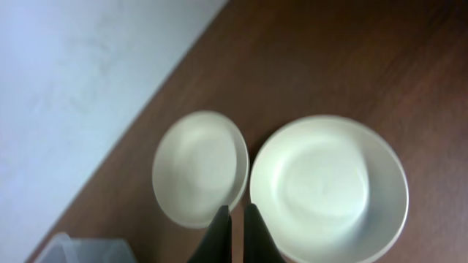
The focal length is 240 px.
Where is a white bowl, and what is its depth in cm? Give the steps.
Location: (200, 165)
Opposite edges: (200, 111), (200, 227)
Apparent size = 227 - 111 = 116 px
Physical size: about 21.1 cm
Depth = focal length * physical size / apparent size = 240 * 21.1 / 116 = 43.7 cm
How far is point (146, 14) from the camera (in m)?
0.476
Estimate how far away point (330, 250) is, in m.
0.335
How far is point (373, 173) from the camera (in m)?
0.335
